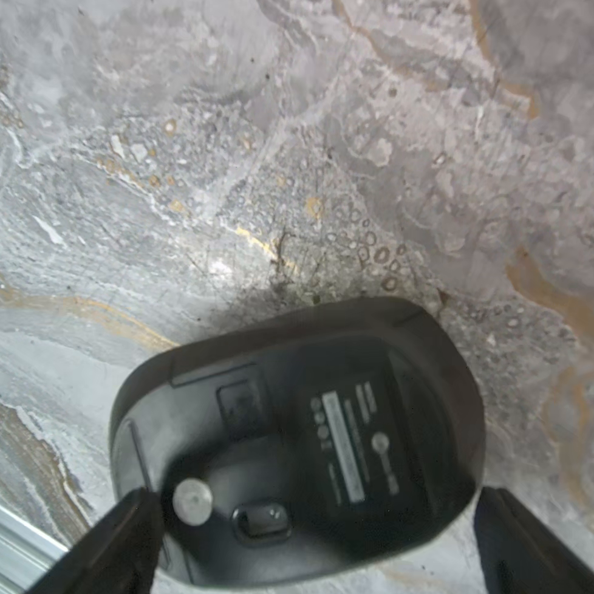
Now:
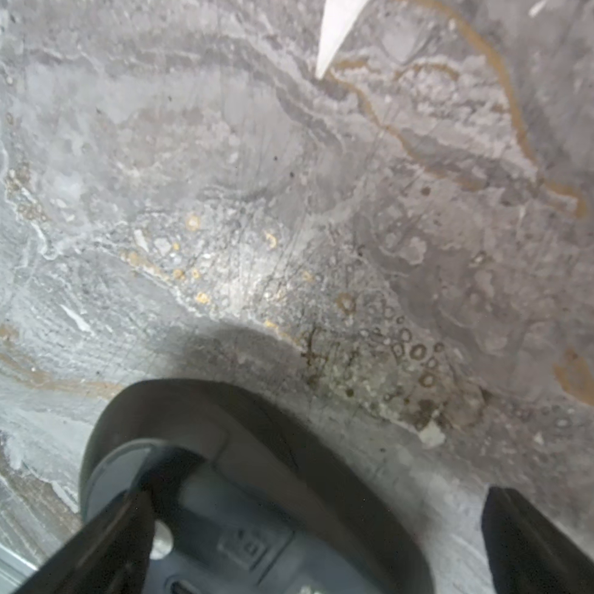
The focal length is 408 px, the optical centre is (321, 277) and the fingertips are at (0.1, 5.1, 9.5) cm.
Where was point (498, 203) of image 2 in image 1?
[459, 103]
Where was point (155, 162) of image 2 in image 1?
[134, 64]
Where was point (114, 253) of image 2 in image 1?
[90, 160]
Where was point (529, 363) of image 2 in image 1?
[483, 263]
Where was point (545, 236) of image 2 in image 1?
[501, 136]
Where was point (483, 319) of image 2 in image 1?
[443, 220]
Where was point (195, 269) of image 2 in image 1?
[170, 175]
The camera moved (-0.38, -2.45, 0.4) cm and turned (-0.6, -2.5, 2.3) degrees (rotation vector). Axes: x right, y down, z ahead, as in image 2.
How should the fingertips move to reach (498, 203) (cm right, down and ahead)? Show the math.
Same point in image 1: (459, 103)
Lens distortion: small
With the camera's turn undone = (459, 103) rotated by (0.6, 2.5, -2.3) degrees = (472, 89)
Shift in y = 89 - 203 = -114 px
Pixels from centre = 89 - 277 = -188 px
Depth = (focal length * move down - pixels from centre * move ahead) / shift = (408 * (-2.45) - (-188) * 0.4) / (-114) = (-999.6 - (-75.2)) / (-114) = -924.4 / (-114) = 8.1 cm
Right of the camera = (x - centre x) * depth / focal length = (498 - 321) * 8.1 / 408 = 3.5 cm
Down from the camera = (y - centre y) * depth / focal length = (203 - 277) * 8.1 / 408 = -1.5 cm
From the fingertips = (right, down, depth) - fingertips = (3.5, -1.5, 8.1) - (0.1, 5.1, 9.5) = (3.4, -6.6, -1.4) cm
Between the fingers? no
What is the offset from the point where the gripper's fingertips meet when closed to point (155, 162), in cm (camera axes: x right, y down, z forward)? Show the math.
Same point in image 1: (134, 64)
Lens distortion: small
With the camera's turn undone = (134, 64) rotated by (0.6, 2.5, -2.3) degrees = (146, 70)
Shift in y = 70 - 162 = -92 px
Pixels from centre = 70 - 277 = -207 px
Depth = (focal length * move down - pixels from centre * move ahead) / shift = (408 * (-2.45) - (-207) * 0.4) / (-92) = (-999.6 - (-82.8)) / (-92) = -916.8 / (-92) = 10.0 cm
Right of the camera ~ -4.1 cm
Down from the camera ~ -2.6 cm
From the fingertips = (right, down, depth) - fingertips = (-4.1, -2.6, 10.0) - (0.1, 5.1, 9.5) = (-4.2, -7.7, 0.5) cm
Between the fingers? no
